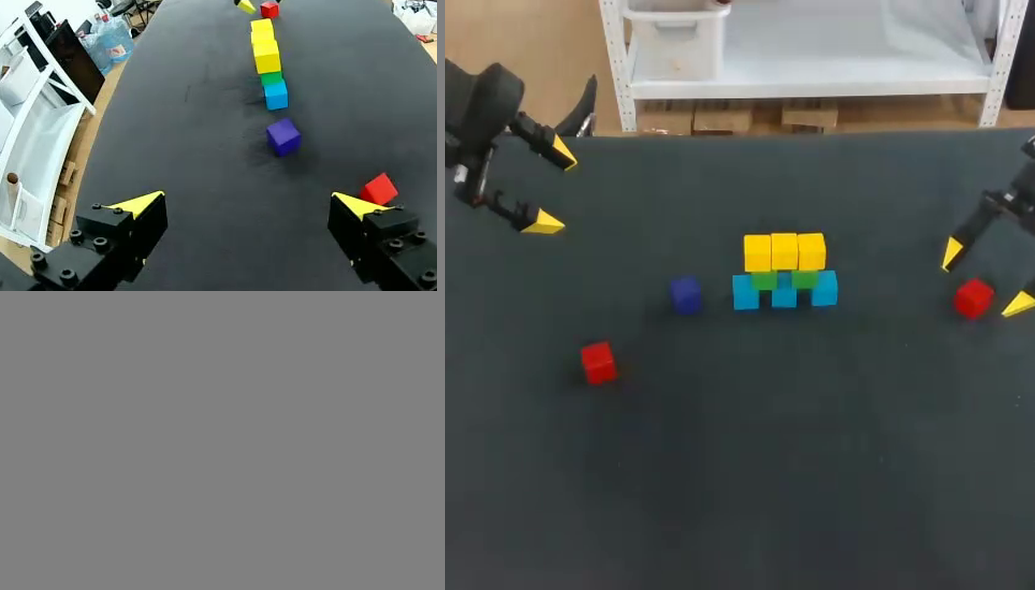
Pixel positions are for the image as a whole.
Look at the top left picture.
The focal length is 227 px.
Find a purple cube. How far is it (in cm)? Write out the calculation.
Location: (284, 136)
Edges: (276, 122), (290, 152)
Size in pixels = √((290 - 276)² + (152 - 122)²) = 33 px
Physical size ≈ 4.0 cm
Depth = focal length × physical size / size in pixels = 227 × 4.0 / 33 = 27.5 cm
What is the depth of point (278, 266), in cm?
19.9
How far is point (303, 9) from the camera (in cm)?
50.6
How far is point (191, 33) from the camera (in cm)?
51.0
